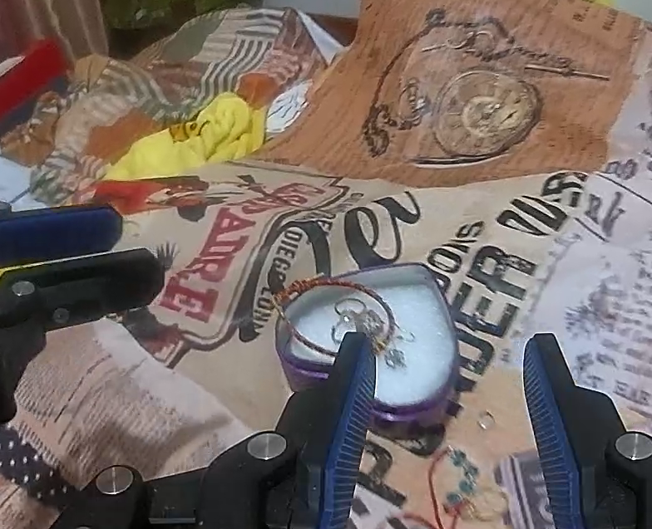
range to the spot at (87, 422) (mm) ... 280
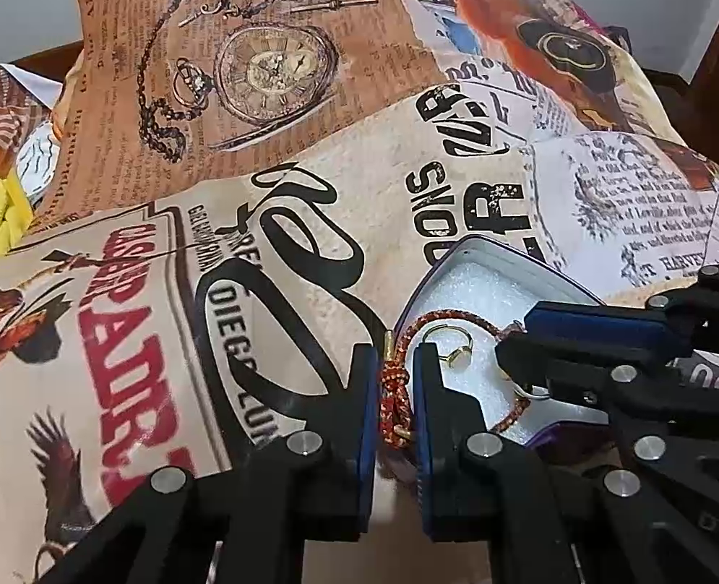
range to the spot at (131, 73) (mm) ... 382
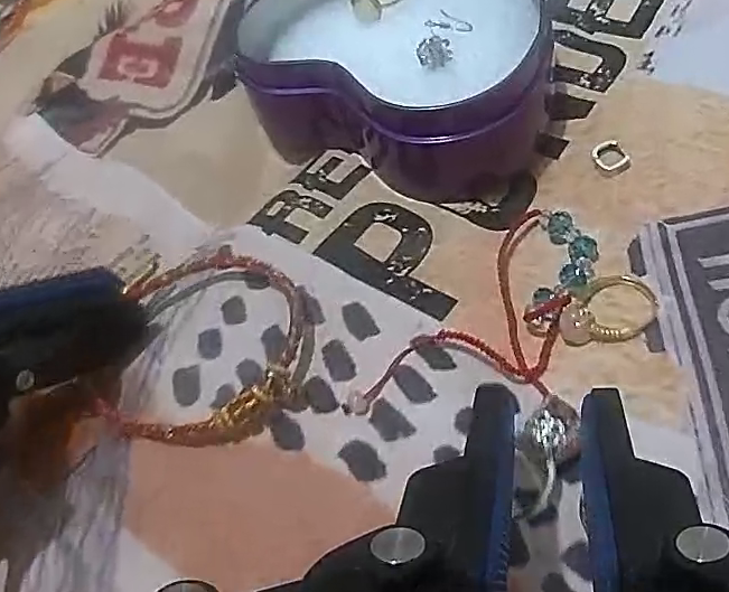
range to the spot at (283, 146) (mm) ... 225
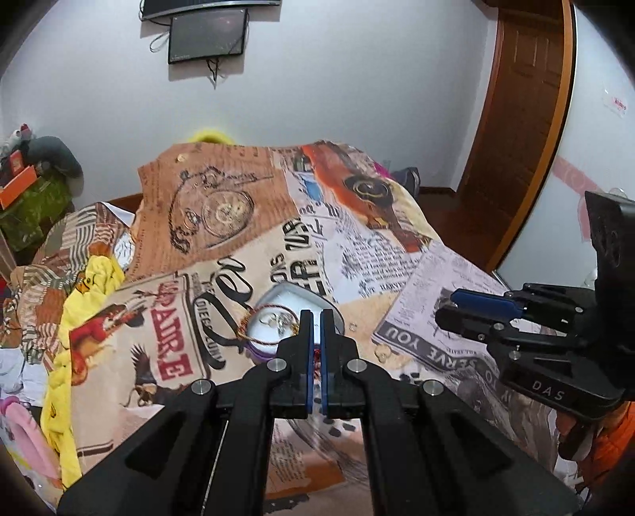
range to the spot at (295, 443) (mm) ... 162
